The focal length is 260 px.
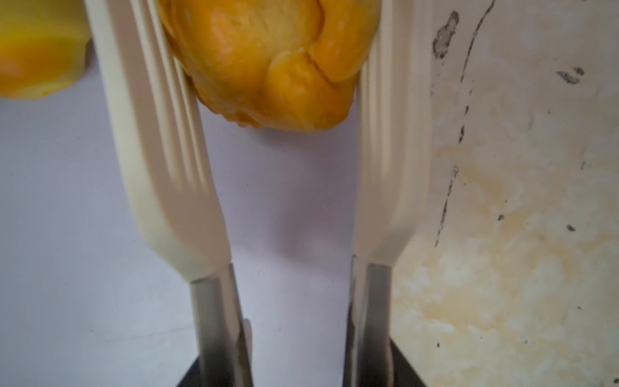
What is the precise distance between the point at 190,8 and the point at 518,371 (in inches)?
9.49

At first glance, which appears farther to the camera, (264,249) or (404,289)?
(404,289)

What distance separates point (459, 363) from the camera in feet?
0.529

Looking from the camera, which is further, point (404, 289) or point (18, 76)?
point (404, 289)

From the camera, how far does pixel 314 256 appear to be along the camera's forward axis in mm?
131

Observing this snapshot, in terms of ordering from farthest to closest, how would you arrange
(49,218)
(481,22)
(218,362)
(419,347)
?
(419,347), (481,22), (49,218), (218,362)

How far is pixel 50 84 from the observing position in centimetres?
8.8

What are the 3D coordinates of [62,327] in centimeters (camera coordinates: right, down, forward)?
(-11.4, 5.8, 11.4)

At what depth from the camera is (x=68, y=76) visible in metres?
0.091

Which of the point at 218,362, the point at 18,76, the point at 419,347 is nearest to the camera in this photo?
the point at 218,362

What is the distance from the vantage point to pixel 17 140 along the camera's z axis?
0.326ft

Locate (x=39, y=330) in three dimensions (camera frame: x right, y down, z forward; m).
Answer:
(-0.123, 0.058, 0.112)

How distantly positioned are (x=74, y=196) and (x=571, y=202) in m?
0.258

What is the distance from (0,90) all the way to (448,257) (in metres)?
0.207

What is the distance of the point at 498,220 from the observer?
151mm

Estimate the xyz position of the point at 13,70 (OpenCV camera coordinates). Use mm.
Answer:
(-99, -38, 80)

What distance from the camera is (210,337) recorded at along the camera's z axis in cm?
6.1

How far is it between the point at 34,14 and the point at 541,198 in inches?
9.31

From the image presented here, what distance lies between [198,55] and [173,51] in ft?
0.035

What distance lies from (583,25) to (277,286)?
204 millimetres

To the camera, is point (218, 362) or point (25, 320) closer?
point (218, 362)

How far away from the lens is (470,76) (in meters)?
0.135

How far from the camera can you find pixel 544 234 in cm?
15.8
